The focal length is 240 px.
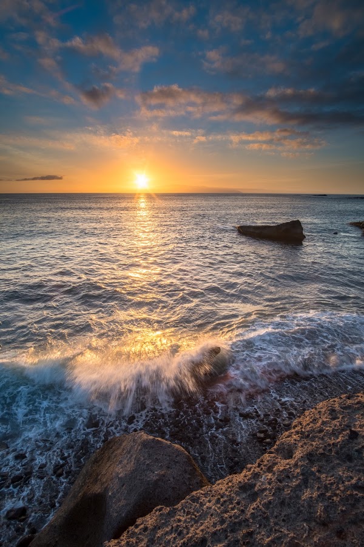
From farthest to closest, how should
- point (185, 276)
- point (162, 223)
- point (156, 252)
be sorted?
point (162, 223) > point (156, 252) > point (185, 276)

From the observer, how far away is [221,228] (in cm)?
4081

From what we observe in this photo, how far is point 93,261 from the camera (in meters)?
19.5

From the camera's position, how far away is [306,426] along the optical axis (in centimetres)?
435

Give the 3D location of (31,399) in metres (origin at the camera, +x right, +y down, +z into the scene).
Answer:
(-3.95, 3.29, 6.31)

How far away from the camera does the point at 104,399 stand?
20.7ft

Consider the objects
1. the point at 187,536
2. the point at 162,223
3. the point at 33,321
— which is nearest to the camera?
the point at 187,536

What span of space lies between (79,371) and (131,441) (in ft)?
12.0

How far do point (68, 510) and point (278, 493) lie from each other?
311 cm

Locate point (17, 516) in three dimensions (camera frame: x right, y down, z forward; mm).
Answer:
(-2655, 3907, 3877)

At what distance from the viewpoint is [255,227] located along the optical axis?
32.6 metres

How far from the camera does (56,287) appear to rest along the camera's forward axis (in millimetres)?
13859

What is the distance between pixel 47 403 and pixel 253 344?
21.3 ft

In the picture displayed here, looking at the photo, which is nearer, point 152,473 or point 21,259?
point 152,473

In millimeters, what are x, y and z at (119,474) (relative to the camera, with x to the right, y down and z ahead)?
(-991, 3195, 3832)

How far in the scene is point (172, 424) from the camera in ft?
18.1

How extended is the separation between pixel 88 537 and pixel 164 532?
123 cm

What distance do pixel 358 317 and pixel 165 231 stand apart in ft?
102

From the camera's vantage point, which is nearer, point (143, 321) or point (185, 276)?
point (143, 321)

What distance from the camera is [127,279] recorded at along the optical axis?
15711 millimetres

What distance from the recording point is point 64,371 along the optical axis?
730 cm

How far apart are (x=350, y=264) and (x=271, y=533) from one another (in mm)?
20788
